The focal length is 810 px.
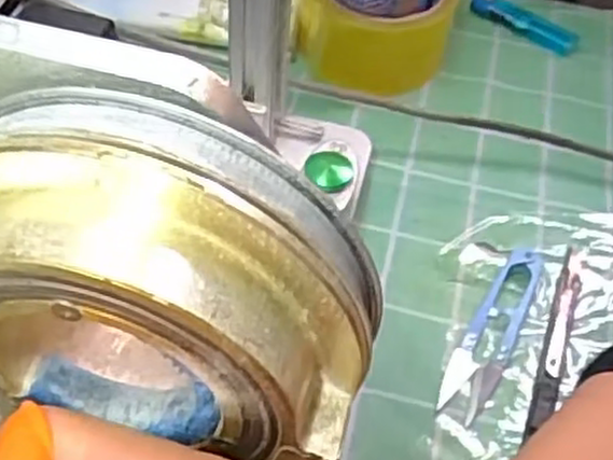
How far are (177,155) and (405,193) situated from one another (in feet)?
0.94

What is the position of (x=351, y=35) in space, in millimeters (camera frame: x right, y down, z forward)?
(27, -115, 476)

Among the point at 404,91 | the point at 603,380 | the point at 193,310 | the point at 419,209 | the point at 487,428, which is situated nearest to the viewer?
the point at 193,310

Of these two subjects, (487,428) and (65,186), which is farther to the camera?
(487,428)

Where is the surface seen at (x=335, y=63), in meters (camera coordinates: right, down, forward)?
(0.018, -0.101, 0.488)

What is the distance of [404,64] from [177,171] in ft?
1.14

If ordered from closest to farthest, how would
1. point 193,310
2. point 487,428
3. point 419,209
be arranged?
point 193,310 → point 487,428 → point 419,209

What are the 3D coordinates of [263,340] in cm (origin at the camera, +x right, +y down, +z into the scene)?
(-0.9, 2.4, 17.8)

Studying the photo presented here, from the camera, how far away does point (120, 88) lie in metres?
0.18

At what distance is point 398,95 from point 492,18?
0.369ft

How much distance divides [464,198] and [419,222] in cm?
3.5

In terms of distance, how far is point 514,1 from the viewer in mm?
571

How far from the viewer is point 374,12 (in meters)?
0.48

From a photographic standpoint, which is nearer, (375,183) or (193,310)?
(193,310)

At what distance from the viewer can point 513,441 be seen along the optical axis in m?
0.36

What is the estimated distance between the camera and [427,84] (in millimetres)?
506

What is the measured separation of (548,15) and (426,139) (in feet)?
0.53

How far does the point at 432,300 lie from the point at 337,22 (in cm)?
17.5

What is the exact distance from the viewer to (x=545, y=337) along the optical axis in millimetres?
394

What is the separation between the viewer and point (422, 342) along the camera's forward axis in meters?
0.39

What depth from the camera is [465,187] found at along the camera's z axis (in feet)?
1.50

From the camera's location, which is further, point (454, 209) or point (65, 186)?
point (454, 209)

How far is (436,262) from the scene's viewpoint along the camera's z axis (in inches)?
16.57
